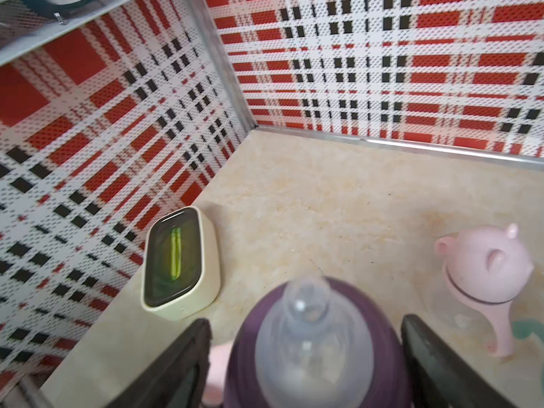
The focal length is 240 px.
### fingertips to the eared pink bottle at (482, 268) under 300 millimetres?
Yep.

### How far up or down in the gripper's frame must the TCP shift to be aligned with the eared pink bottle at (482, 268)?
Down 66 millimetres.

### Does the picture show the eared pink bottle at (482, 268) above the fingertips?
Yep.

